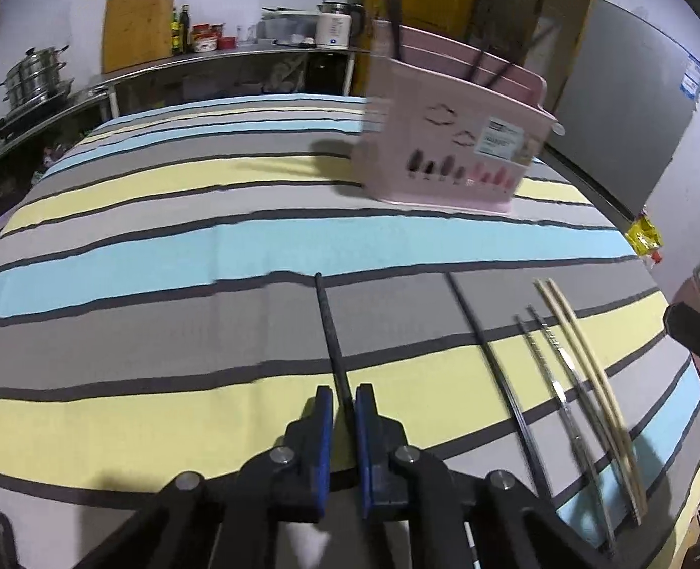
- The spot at pixel (106, 338) or the spot at pixel (454, 237), farther from camera? Reply in plain English.
- The spot at pixel (454, 237) is more distant.
- Could you estimate how far the spot at pixel (188, 159) is from the camera (centimetres)? Reply in plain English.
- About 23.6 cm.
- Of the two, the spot at pixel (274, 503) and the spot at pixel (207, 111), which one is farther back? Reply in plain English.
- The spot at pixel (207, 111) is more distant.
- Is the distance from the camera to the spot at pixel (397, 480) smaller than the distance from the camera to the spot at pixel (373, 88)? Answer yes or no.
- yes
- Find the distance between the spot at pixel (207, 111) and the spot at pixel (188, 159). Answer in centimetres. Reply in plain English.
- 18.5 cm
